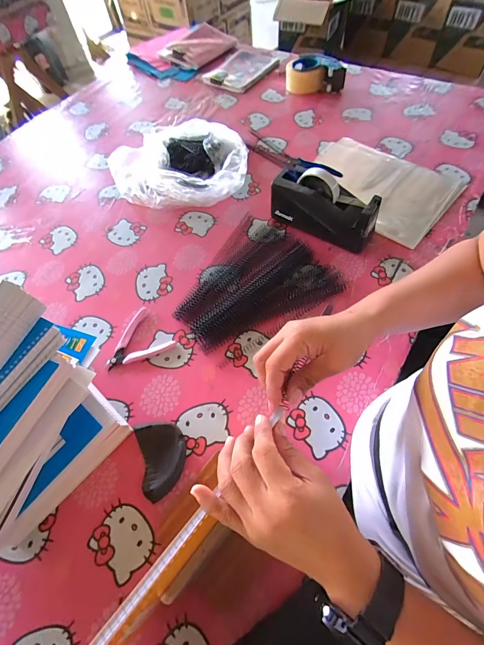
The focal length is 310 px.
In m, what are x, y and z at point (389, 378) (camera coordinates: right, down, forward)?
(0.235, 0.090, 0.498)

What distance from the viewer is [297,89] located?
895 mm

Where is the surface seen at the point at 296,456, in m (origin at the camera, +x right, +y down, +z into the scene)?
(0.045, 0.112, 0.260)

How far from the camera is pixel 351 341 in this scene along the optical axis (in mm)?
289

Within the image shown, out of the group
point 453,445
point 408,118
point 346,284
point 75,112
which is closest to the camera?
point 453,445

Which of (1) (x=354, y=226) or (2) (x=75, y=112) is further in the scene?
(2) (x=75, y=112)

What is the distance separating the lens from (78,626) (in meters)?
0.38

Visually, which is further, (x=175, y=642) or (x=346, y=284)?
(x=346, y=284)

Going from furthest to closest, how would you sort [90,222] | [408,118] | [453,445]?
[408,118], [90,222], [453,445]

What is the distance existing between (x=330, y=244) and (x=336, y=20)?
5.796ft

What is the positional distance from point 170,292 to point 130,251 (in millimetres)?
147

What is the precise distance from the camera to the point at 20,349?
0.35 metres

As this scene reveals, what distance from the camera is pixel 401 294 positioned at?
1.039 ft

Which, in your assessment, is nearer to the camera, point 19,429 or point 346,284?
point 19,429

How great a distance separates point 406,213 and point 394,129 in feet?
0.97

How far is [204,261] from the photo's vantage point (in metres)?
0.64

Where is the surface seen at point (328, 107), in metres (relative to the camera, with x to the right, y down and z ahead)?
(0.235, -0.584, 0.851)

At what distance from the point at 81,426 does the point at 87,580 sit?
18.8cm

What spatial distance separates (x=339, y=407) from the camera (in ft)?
1.57

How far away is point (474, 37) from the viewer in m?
1.58

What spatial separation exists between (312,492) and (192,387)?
31.3 centimetres

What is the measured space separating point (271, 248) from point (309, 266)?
8.8 centimetres

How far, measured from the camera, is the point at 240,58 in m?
1.02
